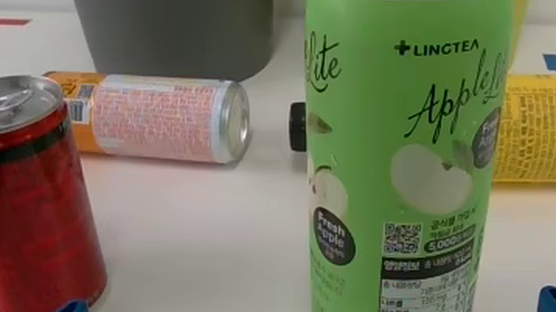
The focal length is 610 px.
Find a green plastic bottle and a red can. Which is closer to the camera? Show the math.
Green plastic bottle: at (409, 45), depth: about 15.9 cm
Red can: at (13, 169), depth: about 22.9 cm
Comparison: 15.9 < 22.9
Closer: green plastic bottle
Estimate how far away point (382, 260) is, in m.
0.195
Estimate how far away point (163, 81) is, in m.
0.383
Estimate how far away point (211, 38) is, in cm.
46.8
